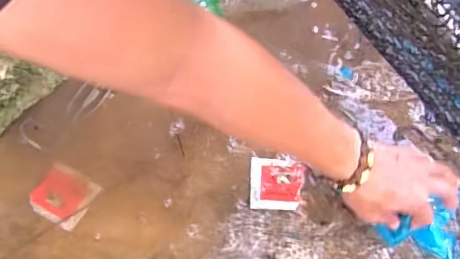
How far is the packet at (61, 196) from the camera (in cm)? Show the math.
Edge pixels: (79, 172), (47, 219)
True size ≈ 7.1 cm
Size in pixels = √((79 - 47)² + (219 - 172)²) = 57 px
Focal length ≈ 470 px
Distance from the camera = focal length · true size / size in pixels = 470 · 7.1 / 57 = 58.5 cm
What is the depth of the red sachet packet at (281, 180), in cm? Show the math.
Edge pixels: (250, 183), (304, 183)
True size ≈ 6.7 cm
Size in pixels = 304 - 250 = 54 px
Distance from the camera = focal length · true size / size in pixels = 470 · 6.7 / 54 = 58.3 cm
